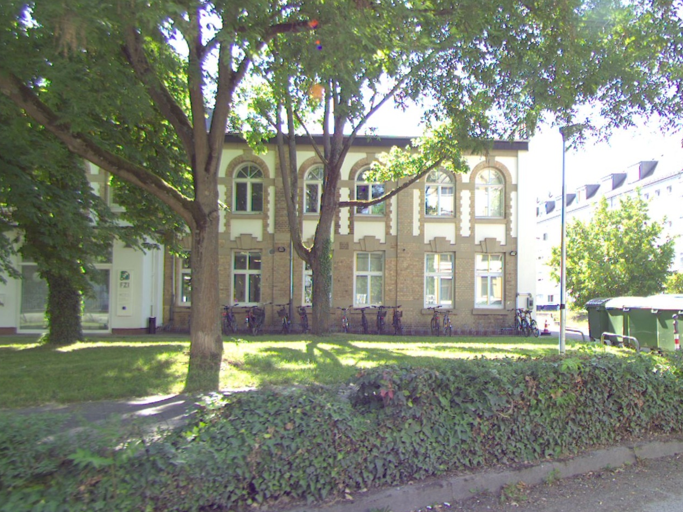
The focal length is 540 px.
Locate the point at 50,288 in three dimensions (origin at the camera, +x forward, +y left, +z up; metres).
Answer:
(14.72, 7.49, -0.83)

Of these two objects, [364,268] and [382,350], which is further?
[364,268]

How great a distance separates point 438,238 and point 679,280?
27214mm

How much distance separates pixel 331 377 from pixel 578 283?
32813 mm

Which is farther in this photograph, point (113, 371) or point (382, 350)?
point (382, 350)

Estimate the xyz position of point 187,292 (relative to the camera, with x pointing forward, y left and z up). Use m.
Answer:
(9.35, 2.56, -0.61)

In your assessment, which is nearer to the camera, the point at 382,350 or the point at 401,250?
the point at 382,350

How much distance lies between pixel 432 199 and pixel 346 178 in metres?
7.04

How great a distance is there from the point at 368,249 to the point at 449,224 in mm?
3493

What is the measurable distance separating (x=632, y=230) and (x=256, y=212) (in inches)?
1118

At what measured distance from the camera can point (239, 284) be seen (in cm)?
2687

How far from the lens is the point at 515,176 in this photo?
22.0 metres

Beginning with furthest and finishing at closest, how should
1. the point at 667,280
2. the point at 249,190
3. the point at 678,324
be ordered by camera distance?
the point at 667,280, the point at 249,190, the point at 678,324

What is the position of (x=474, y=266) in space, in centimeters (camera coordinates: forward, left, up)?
(2260, -570, -44)

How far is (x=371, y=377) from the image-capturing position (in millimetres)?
8102

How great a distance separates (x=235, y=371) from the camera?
8.24m

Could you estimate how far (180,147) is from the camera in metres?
9.47

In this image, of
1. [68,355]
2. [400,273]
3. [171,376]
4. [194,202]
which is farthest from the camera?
[400,273]

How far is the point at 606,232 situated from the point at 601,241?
1301 millimetres

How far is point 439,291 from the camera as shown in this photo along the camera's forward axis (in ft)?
74.3

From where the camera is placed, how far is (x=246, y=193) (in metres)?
22.8

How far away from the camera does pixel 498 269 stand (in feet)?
72.6

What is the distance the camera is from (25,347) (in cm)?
1284
